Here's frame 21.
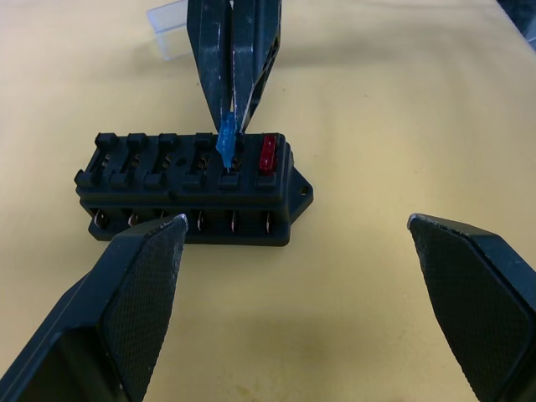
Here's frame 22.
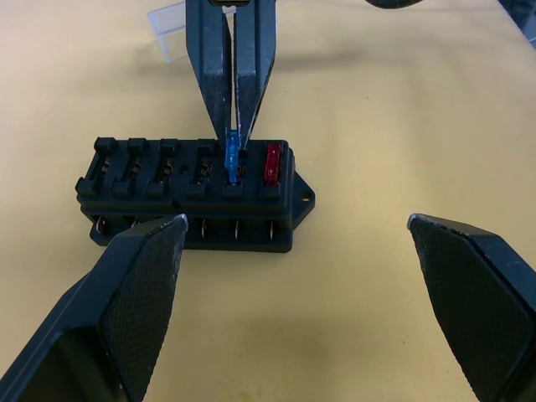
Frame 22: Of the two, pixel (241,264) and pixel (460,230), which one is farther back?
pixel (241,264)
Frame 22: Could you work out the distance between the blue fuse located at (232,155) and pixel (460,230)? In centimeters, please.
approximately 9.1 centimetres
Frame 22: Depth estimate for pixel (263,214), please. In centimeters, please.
approximately 13.9 centimetres
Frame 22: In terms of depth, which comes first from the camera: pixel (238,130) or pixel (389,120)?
pixel (238,130)
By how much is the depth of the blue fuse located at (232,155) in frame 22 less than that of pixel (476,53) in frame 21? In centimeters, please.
9.0 centimetres
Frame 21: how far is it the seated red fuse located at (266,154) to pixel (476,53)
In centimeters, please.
approximately 19.2 centimetres
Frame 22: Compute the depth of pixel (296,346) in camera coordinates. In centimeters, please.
approximately 12.8 centimetres
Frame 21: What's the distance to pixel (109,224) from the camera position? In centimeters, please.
approximately 16.2 centimetres
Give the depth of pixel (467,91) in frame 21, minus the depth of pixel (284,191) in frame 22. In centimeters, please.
7.0 centimetres
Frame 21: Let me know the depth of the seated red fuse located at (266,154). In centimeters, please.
approximately 14.1 centimetres
